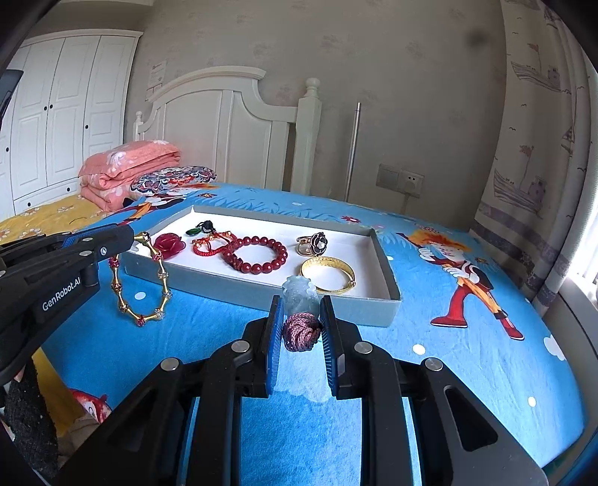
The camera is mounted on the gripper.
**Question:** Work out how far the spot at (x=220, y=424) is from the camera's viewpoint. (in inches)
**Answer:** 1.7 inches

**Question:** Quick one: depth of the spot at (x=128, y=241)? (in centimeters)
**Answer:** 13.2 centimeters

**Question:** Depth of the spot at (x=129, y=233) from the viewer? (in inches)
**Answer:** 5.3 inches

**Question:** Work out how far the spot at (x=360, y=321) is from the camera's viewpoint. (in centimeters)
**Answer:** 19.5 centimeters

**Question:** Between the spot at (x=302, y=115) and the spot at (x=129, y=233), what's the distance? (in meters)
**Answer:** 0.836 meters

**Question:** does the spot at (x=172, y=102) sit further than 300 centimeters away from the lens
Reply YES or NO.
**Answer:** NO

